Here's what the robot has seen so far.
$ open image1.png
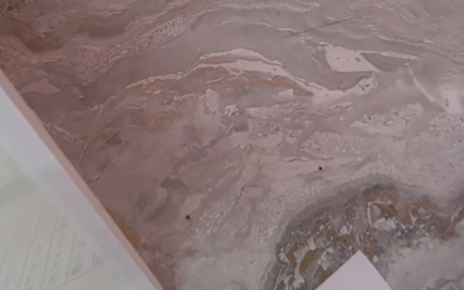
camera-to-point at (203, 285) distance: 23.6 cm
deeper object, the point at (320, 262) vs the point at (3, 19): the point at (3, 19)
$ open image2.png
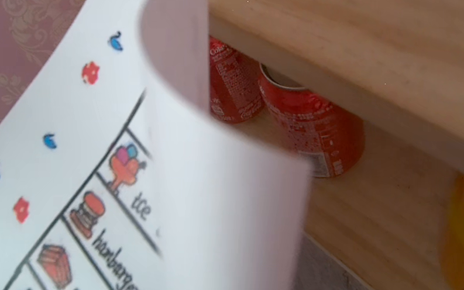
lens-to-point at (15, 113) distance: 12.8 cm
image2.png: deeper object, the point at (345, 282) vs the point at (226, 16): the point at (345, 282)
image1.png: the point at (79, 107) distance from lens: 27.8 cm
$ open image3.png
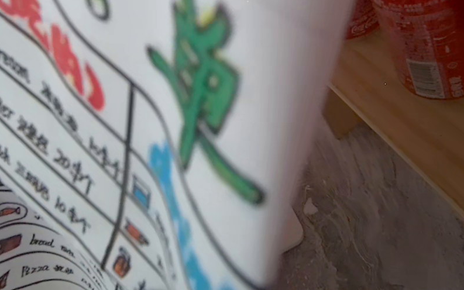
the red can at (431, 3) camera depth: 21.1 cm
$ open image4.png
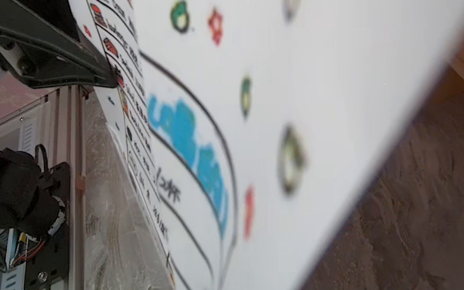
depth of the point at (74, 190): 66.9 cm
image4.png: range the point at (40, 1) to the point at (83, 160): 51.3 cm
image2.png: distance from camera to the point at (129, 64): 11.9 cm
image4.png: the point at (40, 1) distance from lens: 22.4 cm
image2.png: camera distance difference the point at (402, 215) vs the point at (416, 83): 20.0 cm
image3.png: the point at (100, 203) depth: 10.0 cm
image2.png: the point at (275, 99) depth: 25.5 cm
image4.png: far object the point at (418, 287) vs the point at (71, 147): the point at (71, 147)
